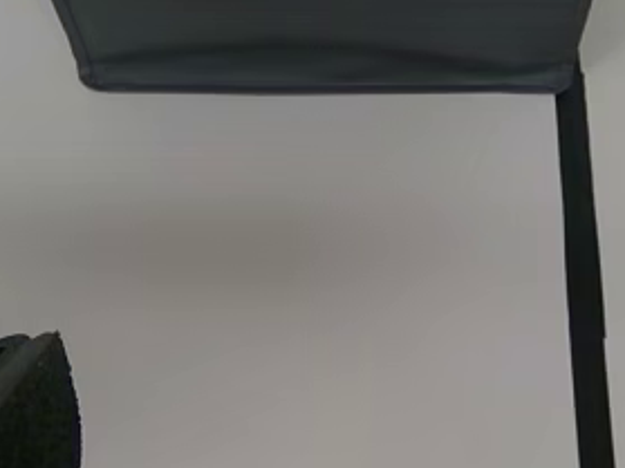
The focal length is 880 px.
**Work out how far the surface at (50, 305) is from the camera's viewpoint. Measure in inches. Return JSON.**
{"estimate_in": 19.2}

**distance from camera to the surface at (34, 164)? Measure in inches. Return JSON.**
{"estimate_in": 21.0}

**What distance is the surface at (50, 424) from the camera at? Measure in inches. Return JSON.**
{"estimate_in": 4.4}

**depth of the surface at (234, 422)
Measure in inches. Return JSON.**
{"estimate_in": 17.5}

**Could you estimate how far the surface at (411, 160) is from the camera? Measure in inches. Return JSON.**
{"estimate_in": 20.3}

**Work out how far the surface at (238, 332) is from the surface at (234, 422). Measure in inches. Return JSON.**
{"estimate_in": 1.9}

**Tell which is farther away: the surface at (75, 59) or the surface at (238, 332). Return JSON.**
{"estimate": "surface at (75, 59)"}

